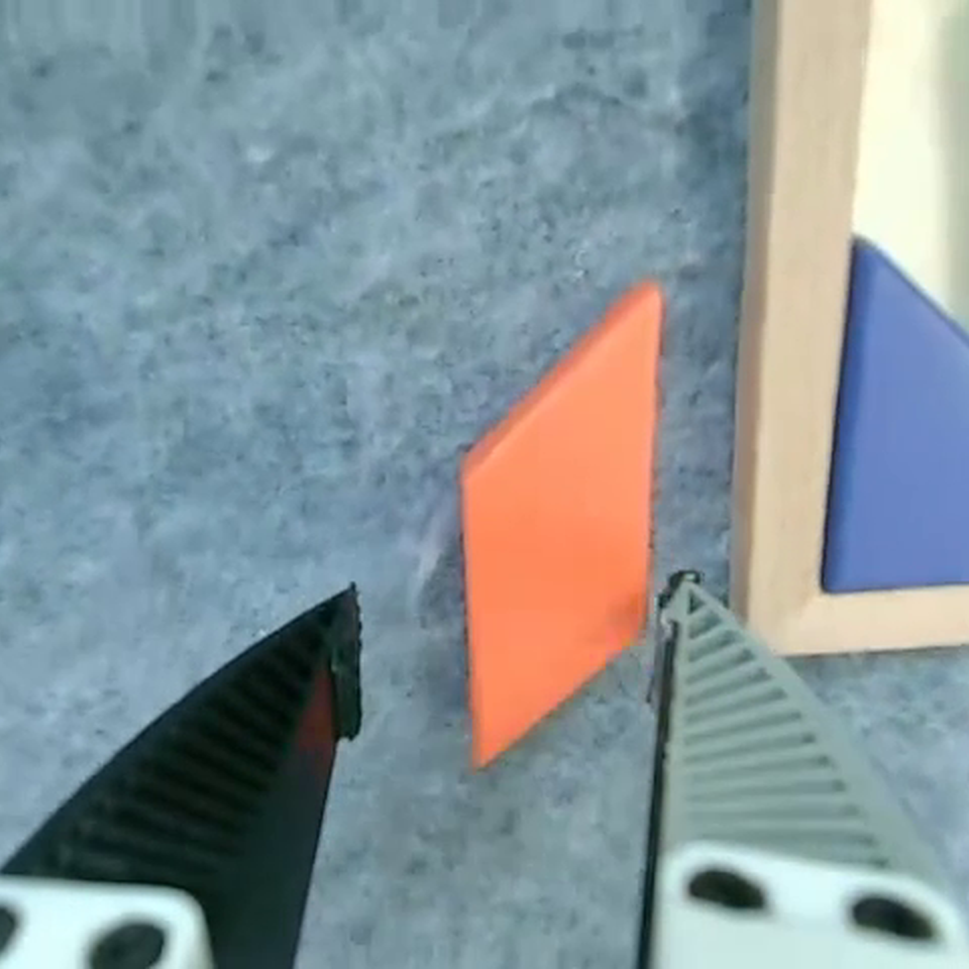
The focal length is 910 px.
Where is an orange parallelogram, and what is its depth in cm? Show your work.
Pixel: (564, 525)
Edges: (461, 520), (650, 528)
Apparent size = √((650 − 461)² + (528 − 520)²) = 189 px
Physical size ≈ 2.6 cm
Depth = focal length × physical size ÷ apparent size = 910 × 2.6 ÷ 189 = 12.5 cm
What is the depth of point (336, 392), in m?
0.126
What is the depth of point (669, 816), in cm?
8.2
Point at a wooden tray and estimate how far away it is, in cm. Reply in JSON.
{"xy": [794, 303], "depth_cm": 11.1}
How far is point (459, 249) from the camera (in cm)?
11.8
